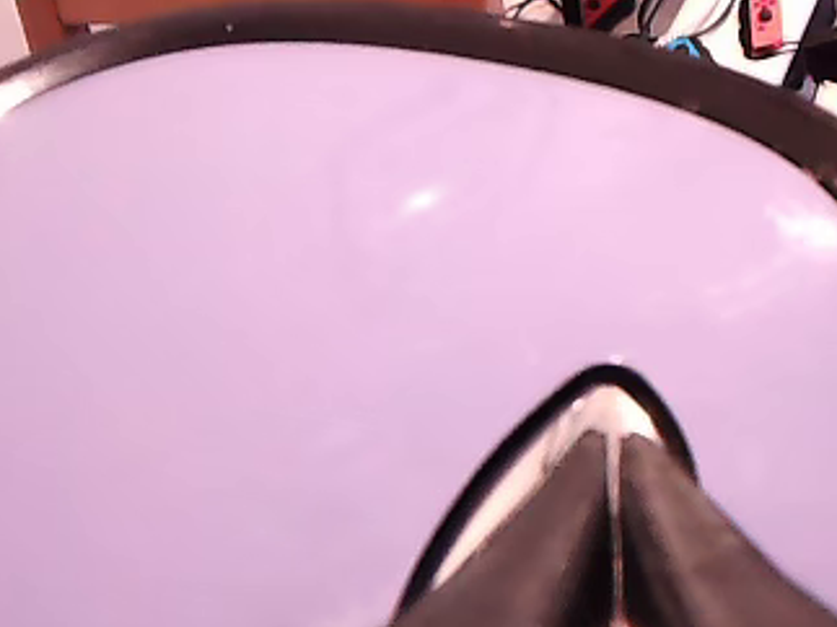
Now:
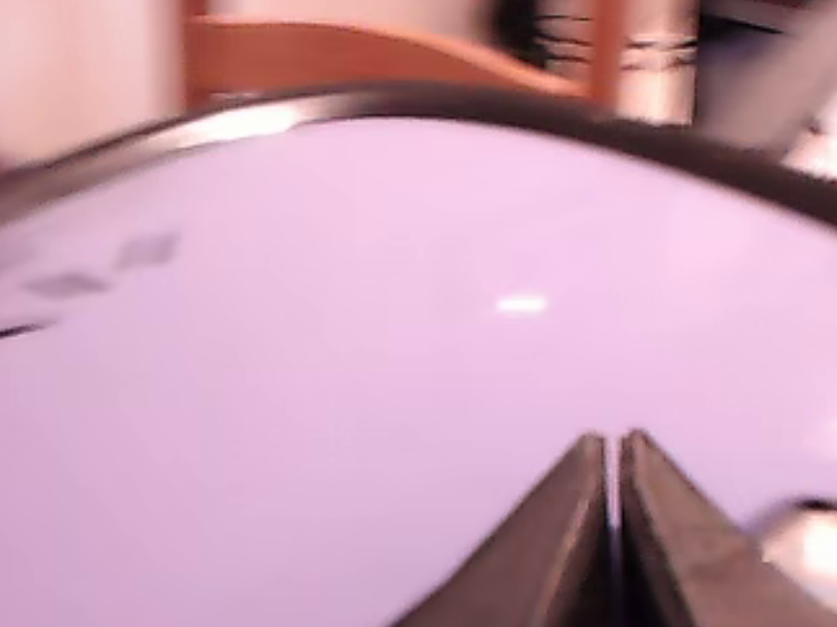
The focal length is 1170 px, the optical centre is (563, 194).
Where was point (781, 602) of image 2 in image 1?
on the gripper
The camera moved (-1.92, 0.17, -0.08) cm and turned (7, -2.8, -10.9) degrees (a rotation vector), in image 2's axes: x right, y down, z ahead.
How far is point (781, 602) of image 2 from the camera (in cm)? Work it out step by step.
Match in image 1: it moves with the camera, so can't triangulate
Depth by eye ~ 9.1 cm
